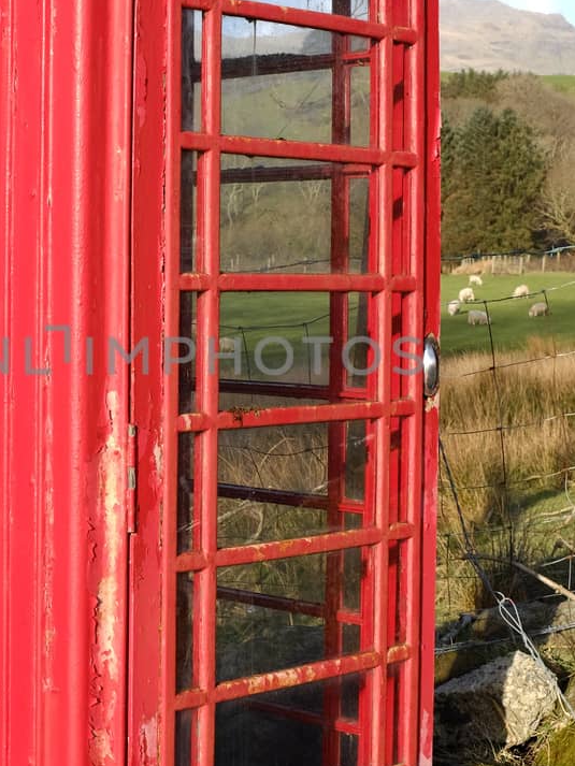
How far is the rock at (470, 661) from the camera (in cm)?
562.9
